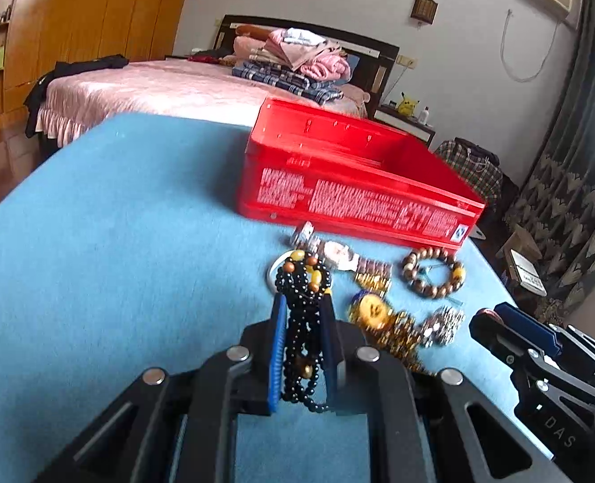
> What depth would a depth sensor at the camera report for the point at [522, 327]?
[1] 126 mm
[2] 81 mm
[3] 196 mm
[1] 126 mm
> From the camera's viewpoint, is the point at [157, 76] closer in than the point at [235, 255]?
[1] Yes
[2] No
[2] No
> Depth estimate for the point at [251, 79], please.
[1] 1302 mm
[2] 2039 mm
[1] 1302 mm
> camera to the point at [174, 43] longer than camera to the point at [422, 15]?
[1] Yes
[2] No
[1] Yes
> Can you tell if the point at [153, 299] is more than 260 mm away from the camera?
[1] No
[2] Yes
[1] No
